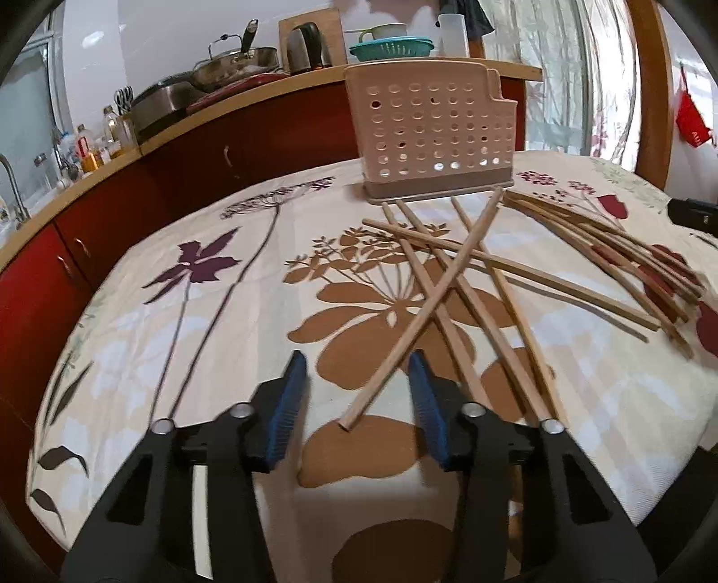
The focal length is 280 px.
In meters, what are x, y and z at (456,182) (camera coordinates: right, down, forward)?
(0.104, -0.114, 0.267)

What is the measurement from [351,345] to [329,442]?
55mm

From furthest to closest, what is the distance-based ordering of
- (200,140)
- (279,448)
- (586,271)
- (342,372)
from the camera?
1. (200,140)
2. (586,271)
3. (342,372)
4. (279,448)

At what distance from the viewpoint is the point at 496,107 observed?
214mm

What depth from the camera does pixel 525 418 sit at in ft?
0.32

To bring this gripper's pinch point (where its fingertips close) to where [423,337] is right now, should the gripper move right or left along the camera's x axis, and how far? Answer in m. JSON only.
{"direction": "right", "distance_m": 0.034}

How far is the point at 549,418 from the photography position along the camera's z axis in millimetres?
90

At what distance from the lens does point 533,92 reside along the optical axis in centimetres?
93.4

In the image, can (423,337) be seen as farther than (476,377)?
Yes

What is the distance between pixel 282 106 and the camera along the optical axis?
1.737 ft

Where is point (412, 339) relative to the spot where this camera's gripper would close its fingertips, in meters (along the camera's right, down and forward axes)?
(0.027, -0.009, 0.007)

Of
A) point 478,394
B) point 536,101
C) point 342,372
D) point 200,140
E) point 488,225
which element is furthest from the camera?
point 536,101

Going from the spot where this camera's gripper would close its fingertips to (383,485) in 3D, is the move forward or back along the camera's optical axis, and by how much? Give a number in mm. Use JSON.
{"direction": "back", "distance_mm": 41}

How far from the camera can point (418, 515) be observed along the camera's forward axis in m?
0.08

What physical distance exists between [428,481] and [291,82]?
0.69 m

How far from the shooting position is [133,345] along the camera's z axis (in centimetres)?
17.4

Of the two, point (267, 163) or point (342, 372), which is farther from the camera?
point (267, 163)

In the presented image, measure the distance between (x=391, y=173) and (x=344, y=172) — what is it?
151 mm

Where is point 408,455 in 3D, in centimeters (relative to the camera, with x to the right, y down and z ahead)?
(2.0, 6.8, 9.8)

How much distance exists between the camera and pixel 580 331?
0.400 feet

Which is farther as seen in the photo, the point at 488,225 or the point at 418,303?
the point at 488,225

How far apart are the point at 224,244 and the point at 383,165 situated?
0.607 ft

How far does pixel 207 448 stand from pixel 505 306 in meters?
0.16

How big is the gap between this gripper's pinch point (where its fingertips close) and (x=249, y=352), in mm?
69

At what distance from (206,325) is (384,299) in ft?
0.42

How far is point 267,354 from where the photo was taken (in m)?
0.15

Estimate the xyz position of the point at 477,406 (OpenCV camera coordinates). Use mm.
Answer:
(38, 37, 77)
